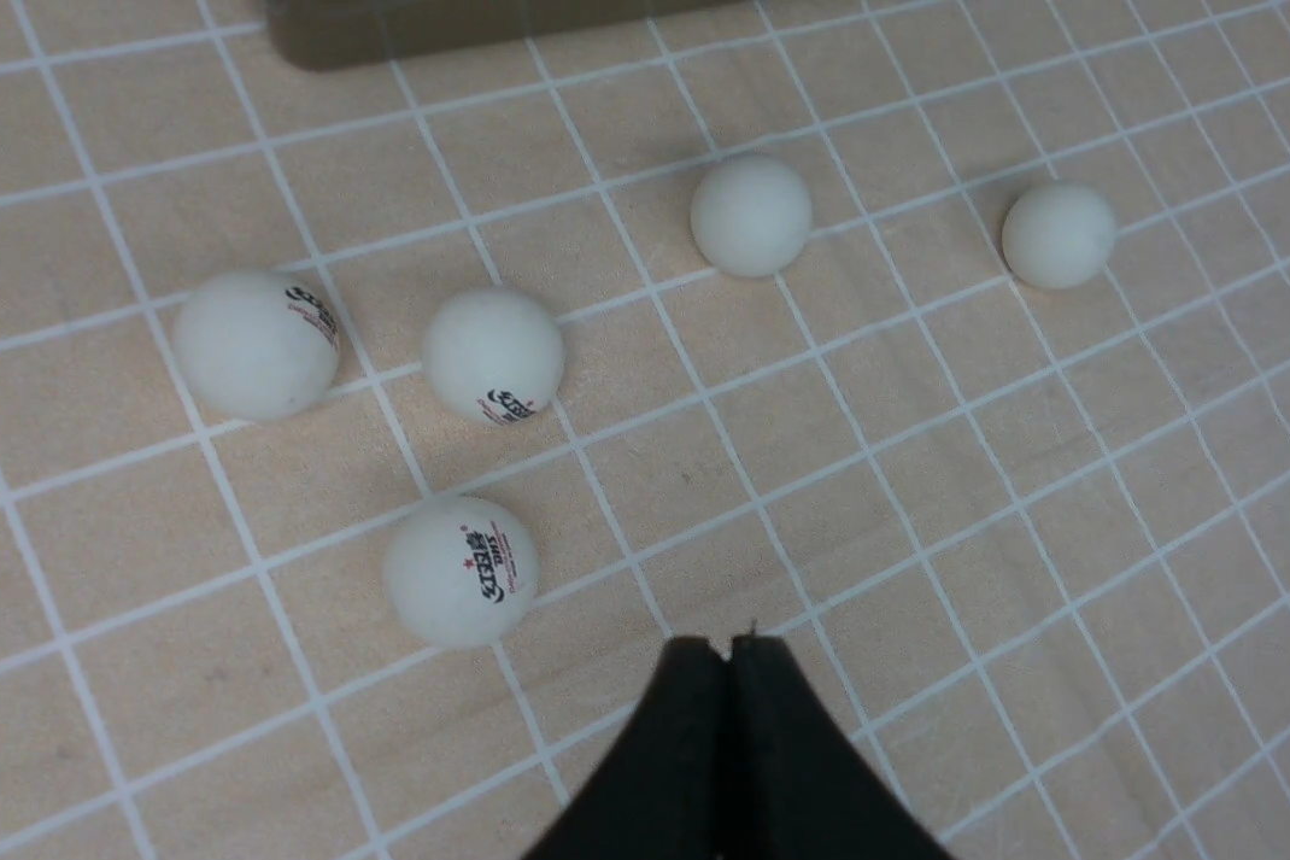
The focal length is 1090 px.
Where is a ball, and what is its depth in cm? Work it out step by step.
Position in the image: (253, 335)
Endpoints: (255, 271), (255, 420)
Apparent size = 420 - 271 = 149 px
Real size: about 3.8 cm
Depth = focal length * real size / apparent size = 1090 * 3.8 / 149 = 27.8 cm
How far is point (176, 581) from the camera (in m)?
0.286
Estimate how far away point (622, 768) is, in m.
0.087
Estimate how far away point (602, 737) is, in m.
0.315
